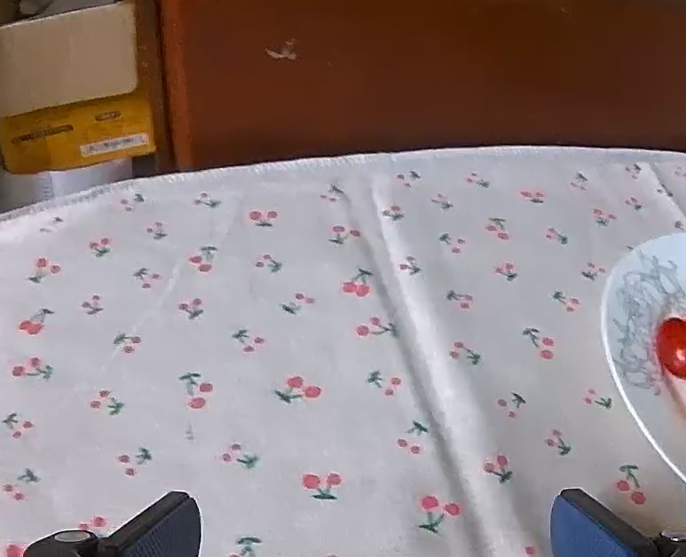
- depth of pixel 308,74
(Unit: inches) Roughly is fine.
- 14 inches
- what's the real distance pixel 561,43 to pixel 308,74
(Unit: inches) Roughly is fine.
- 6 inches
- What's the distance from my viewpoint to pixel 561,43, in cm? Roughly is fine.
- 36 centimeters
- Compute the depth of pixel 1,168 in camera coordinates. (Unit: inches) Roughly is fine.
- 20 inches
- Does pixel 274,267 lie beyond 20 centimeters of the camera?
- Yes
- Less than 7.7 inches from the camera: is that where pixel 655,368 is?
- No
